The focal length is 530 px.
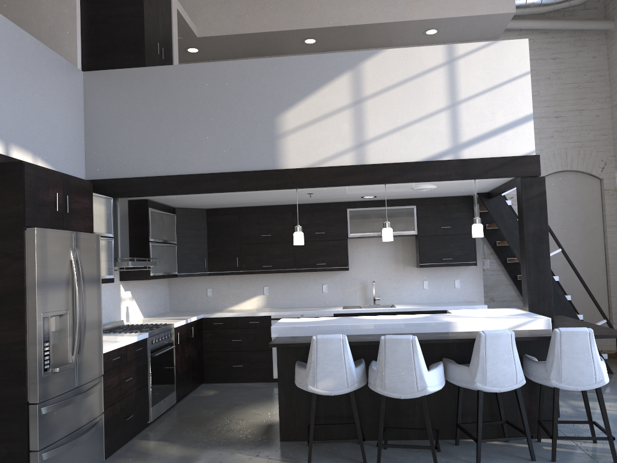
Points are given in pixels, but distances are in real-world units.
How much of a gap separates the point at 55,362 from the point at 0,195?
3.79ft

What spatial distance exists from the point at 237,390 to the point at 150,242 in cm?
204

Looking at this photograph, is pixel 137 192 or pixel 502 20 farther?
pixel 502 20

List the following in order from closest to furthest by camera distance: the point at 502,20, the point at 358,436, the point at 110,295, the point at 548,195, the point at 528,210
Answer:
1. the point at 358,436
2. the point at 528,210
3. the point at 110,295
4. the point at 502,20
5. the point at 548,195

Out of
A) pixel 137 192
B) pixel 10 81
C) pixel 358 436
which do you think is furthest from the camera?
pixel 137 192

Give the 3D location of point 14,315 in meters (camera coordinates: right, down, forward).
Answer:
(-1.82, 0.47, 3.31)

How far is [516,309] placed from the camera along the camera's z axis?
5121mm

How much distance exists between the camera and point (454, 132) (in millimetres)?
5021

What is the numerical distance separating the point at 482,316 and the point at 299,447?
1.91 meters

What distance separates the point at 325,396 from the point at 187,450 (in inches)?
47.1

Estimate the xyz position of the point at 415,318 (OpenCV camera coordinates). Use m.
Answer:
(0.94, 0.69, 4.68)

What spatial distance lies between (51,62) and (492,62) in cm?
405

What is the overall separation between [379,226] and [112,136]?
3.46 m

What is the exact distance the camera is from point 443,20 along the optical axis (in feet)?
23.1

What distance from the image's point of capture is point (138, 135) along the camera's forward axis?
17.4 feet

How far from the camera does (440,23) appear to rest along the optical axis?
7.14m

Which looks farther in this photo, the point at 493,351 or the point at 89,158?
the point at 89,158

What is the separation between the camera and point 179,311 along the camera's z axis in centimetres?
739

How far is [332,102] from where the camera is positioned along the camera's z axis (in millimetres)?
5136

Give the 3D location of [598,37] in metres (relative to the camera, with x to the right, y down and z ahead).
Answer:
(4.12, -2.87, 7.59)

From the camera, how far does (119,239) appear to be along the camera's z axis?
17.7 ft

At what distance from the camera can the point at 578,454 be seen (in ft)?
12.9

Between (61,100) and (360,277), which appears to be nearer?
(61,100)
